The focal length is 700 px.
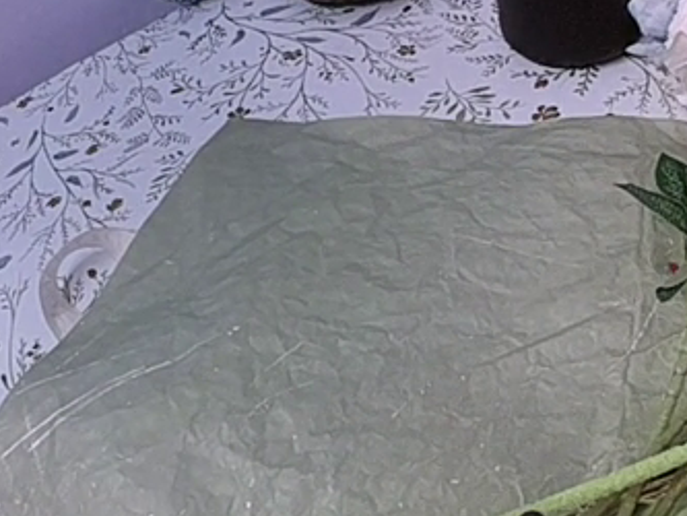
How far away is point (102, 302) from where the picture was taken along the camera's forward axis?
35.4 centimetres

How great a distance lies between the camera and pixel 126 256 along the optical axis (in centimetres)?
37.4

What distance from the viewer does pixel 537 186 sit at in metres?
0.344

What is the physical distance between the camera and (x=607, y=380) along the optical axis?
266 millimetres

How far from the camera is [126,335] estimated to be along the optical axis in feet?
1.072

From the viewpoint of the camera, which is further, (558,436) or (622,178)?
(622,178)

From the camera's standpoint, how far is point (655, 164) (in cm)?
33.1

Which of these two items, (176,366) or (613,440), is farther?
(176,366)

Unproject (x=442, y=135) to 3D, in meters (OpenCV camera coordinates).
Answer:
(0.057, -0.070, 0.397)

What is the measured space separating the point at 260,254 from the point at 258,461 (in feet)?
0.384

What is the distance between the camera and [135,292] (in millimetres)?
353

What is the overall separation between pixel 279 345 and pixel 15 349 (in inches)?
6.48

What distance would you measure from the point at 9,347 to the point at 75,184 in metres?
0.144

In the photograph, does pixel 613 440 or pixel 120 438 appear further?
pixel 120 438

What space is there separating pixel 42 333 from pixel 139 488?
138mm

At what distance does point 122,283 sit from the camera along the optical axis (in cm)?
36.1

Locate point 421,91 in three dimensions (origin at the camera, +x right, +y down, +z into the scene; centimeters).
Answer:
(5.0, -10.5, 43.6)

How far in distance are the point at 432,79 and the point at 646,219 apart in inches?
7.35

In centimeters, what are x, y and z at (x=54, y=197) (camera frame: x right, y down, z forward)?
(-20.1, -4.0, 46.0)

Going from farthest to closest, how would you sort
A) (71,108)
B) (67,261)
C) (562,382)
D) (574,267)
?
(71,108) → (67,261) → (574,267) → (562,382)

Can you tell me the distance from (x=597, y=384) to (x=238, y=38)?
41.4 centimetres

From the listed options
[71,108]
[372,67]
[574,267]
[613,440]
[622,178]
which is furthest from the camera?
[71,108]

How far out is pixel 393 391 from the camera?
0.932 ft
